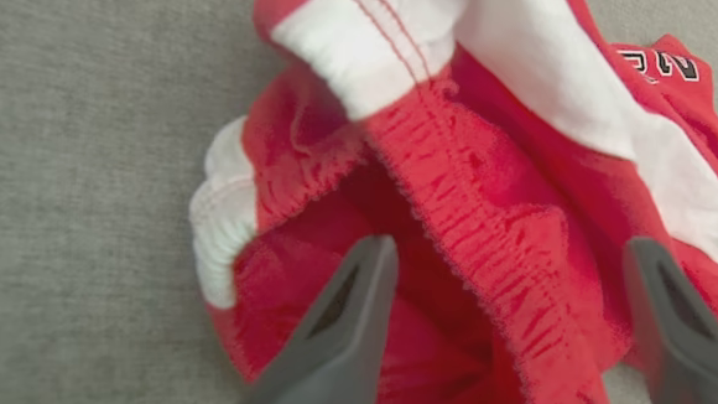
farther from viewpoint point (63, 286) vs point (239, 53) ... Point (239, 53)
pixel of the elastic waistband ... (494, 268)
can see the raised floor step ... No
